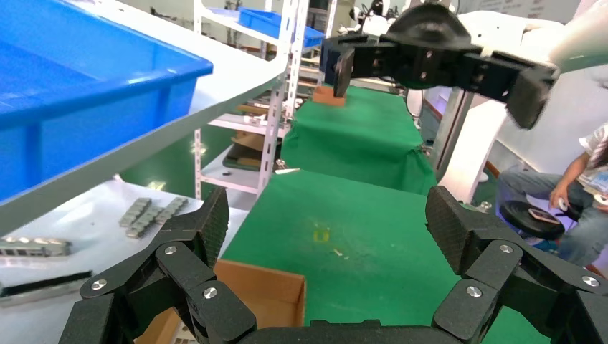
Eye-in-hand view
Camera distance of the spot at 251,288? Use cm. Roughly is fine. 47 centimetres.
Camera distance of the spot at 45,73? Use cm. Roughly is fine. 33 centimetres.
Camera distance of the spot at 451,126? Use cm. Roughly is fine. 175 centimetres.
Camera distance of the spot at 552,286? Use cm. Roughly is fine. 10 centimetres.
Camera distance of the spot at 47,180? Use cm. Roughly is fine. 19 centimetres.
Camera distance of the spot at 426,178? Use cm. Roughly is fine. 132 centimetres.
